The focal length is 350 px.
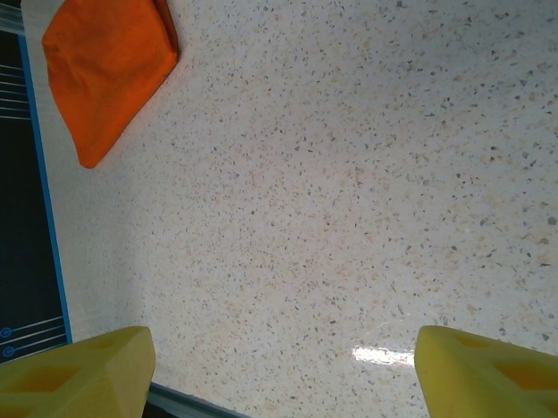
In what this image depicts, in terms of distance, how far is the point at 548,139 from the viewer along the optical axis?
163 millimetres

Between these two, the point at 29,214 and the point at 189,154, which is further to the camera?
the point at 29,214

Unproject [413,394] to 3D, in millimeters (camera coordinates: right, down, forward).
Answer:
(84, 116, 216)

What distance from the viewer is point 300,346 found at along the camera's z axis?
0.906ft

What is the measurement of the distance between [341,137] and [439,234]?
88 millimetres

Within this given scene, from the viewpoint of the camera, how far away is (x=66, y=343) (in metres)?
0.729

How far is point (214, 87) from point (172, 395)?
36.2 cm

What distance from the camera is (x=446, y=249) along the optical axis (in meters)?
0.197

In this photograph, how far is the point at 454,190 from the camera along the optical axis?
0.630 feet

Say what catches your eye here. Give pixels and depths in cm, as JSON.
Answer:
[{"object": "orange t-shirt", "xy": [107, 67], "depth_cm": 42.5}]

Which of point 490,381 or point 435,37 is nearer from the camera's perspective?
point 490,381

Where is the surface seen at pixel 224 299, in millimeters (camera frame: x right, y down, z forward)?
(-52, 87, 336)

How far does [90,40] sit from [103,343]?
49.0 centimetres

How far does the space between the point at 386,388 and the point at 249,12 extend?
0.983 ft

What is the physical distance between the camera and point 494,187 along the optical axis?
0.179m

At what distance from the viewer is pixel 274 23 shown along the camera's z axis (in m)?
0.267

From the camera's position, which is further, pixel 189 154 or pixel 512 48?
pixel 189 154

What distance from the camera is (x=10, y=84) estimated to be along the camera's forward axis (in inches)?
28.76
